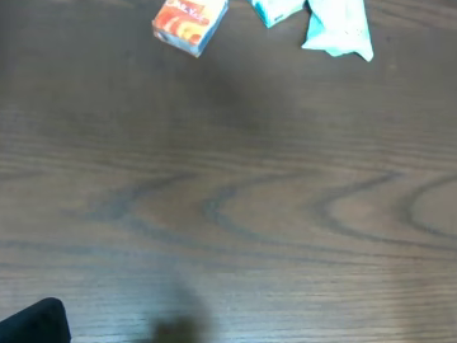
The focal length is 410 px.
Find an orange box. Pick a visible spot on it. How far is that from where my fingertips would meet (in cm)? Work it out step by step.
Where the fingertips would meet: at (258, 323), depth ≈ 9.5 cm
Orange box: at (197, 4), depth ≈ 42.1 cm
Ahead = object depth − fingertip depth = 42.1 − 9.5 = 32.6 cm
Right of the fingertips ≈ -6.6 cm
Down from the fingertips ≈ -21.1 cm
Distance = √(ahead² + right² + down²) = √(32.6² + (-6.6)² + (-21.1)²) = 39.4 cm
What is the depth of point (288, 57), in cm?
45.7
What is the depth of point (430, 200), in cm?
45.3
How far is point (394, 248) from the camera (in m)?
0.434
